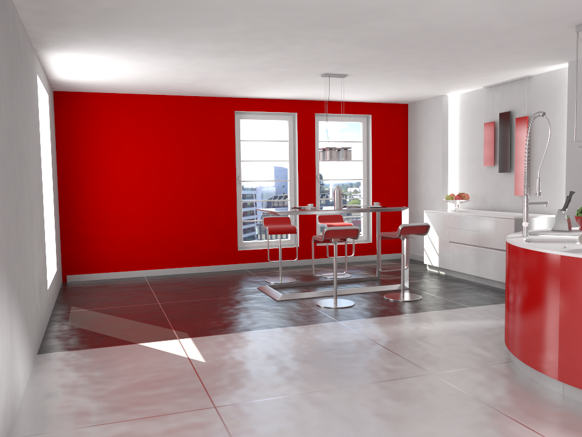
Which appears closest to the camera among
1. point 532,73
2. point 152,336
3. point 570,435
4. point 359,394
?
point 570,435

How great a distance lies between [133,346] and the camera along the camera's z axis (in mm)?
4407

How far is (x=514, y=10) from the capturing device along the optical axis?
4.17 metres

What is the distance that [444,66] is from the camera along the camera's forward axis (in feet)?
20.1

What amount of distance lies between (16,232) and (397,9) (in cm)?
311

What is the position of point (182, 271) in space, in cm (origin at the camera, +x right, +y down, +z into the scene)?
(-160, 79, 794)

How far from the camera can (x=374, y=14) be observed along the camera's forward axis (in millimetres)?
4184

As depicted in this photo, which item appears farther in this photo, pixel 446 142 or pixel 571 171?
pixel 446 142

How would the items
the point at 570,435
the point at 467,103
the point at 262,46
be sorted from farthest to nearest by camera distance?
the point at 467,103
the point at 262,46
the point at 570,435

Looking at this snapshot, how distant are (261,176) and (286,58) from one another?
3004mm

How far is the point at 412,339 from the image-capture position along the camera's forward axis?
4.48 m

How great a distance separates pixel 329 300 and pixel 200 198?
2.95 meters

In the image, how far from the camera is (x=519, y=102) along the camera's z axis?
7014mm

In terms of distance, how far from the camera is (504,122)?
7.20 meters

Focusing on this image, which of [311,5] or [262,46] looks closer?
[311,5]

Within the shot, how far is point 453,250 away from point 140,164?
4517 mm

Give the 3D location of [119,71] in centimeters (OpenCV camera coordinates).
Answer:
(-194, -166, 608)

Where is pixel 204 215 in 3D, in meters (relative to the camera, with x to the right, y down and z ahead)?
(-1.29, -0.05, 8.01)

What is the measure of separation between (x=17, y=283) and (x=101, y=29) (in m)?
2.24

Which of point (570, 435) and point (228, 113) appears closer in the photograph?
point (570, 435)

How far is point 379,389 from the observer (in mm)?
3413

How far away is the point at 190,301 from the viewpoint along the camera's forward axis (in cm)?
606

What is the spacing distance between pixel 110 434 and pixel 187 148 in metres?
5.51
